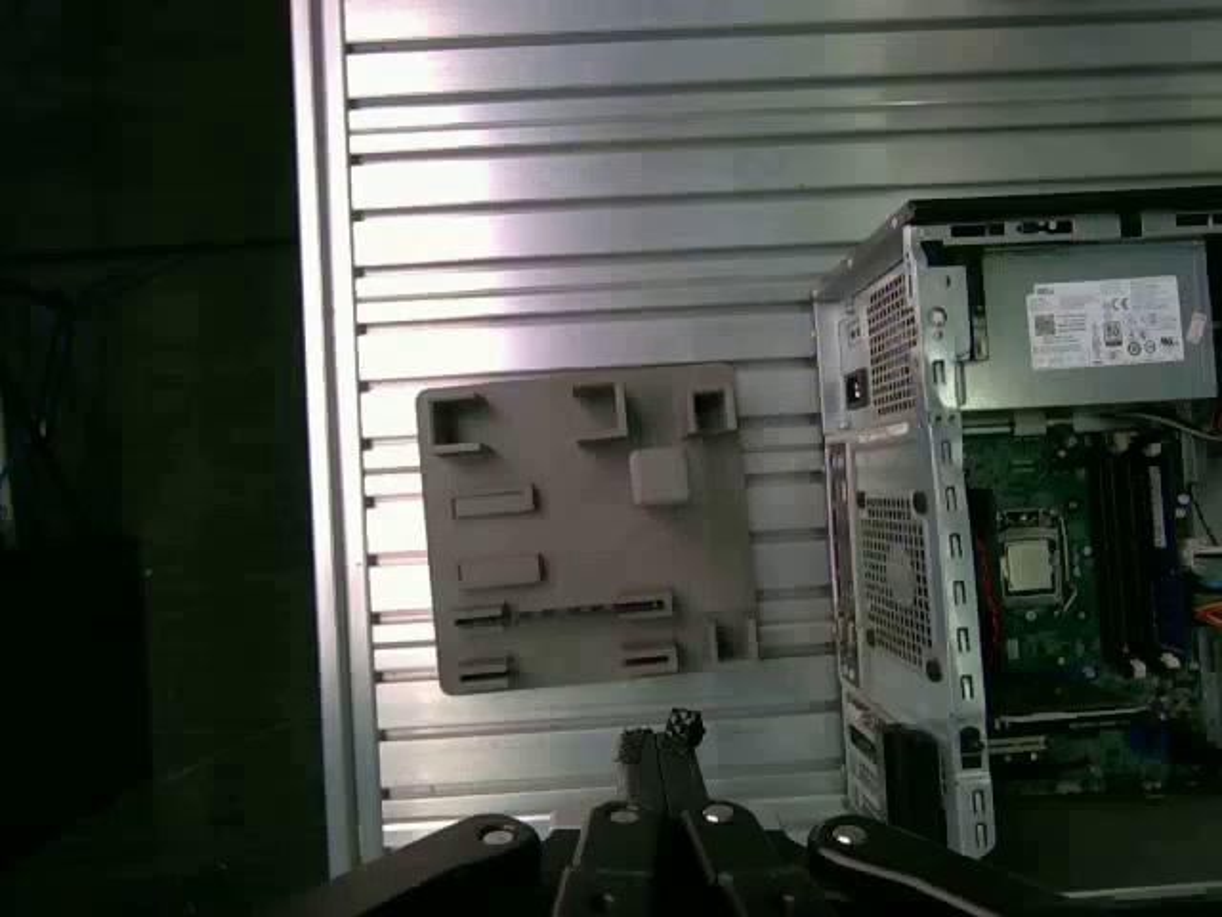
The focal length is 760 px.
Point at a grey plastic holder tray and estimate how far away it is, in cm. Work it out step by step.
Position in the image: (587, 491)
Edges: (429, 541), (744, 513)
Span in pixels = sqrt((744 - 429)^2 + (541 - 513)^2) = 316 px
Real span: about 13.7 cm
Depth = focal length * real span / span in pixels = 760 * 13.7 / 316 = 32.9 cm
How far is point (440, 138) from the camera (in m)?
0.342
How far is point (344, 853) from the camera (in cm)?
32.4
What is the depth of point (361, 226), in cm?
34.0
